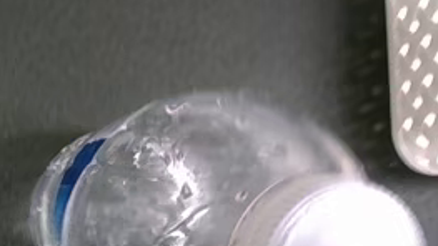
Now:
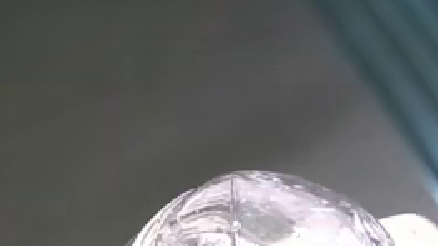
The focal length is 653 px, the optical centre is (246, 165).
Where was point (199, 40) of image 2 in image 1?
out of view
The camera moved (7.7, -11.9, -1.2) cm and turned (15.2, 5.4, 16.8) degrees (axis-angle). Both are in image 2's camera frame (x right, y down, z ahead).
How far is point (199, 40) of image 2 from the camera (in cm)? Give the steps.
Same point in image 1: out of view, so can't triangulate
Estimated depth ≈ 46.7 cm
